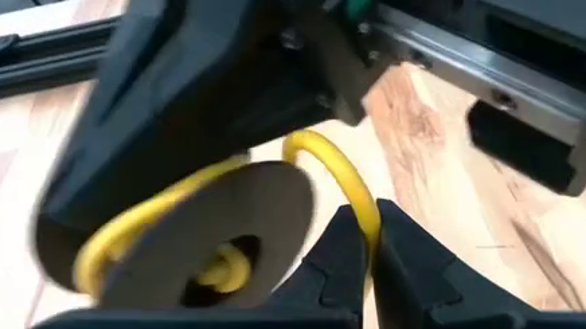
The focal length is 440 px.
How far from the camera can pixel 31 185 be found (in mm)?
332

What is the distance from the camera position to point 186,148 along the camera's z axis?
0.357 ft

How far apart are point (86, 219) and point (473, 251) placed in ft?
0.624

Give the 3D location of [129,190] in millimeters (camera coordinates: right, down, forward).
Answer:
(-39, 6, 109)

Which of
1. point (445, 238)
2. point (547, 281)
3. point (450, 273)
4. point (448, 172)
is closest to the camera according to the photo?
point (450, 273)

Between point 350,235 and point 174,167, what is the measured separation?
51mm

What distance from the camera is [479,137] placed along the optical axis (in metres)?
0.105

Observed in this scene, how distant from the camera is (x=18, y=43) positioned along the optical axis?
1.448 ft

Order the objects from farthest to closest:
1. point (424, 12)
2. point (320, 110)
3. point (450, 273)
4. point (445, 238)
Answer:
point (445, 238), point (320, 110), point (424, 12), point (450, 273)

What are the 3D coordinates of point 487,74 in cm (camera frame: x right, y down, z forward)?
(3.8, -1.8, 8.2)

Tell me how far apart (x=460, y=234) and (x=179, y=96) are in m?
0.188

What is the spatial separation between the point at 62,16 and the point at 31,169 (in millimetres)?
241

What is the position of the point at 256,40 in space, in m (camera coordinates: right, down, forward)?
(-0.008, -0.027, 0.095)

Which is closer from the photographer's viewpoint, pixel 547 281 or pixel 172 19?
pixel 172 19

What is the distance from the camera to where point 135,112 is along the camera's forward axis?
0.101 meters

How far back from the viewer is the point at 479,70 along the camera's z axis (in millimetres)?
83

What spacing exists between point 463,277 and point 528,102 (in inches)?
1.43

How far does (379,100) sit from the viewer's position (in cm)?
31.7

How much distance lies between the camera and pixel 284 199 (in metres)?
0.132

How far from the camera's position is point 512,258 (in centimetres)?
22.0

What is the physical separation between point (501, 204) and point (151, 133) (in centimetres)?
20.8

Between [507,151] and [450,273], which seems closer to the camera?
[450,273]

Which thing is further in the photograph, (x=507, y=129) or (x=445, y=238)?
(x=445, y=238)
